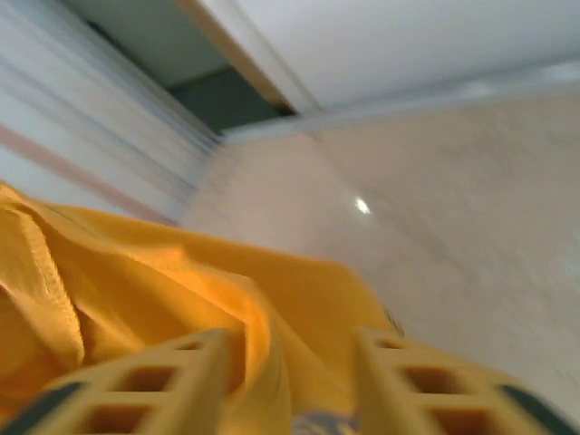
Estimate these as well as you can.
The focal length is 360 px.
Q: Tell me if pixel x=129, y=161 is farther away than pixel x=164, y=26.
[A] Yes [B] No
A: [B]
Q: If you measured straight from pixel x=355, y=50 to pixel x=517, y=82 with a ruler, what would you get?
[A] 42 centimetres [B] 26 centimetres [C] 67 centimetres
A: [B]
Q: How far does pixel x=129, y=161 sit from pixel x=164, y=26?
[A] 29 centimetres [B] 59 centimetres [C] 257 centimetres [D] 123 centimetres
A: [C]
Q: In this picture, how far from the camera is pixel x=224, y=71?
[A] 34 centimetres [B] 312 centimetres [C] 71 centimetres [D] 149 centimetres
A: [B]
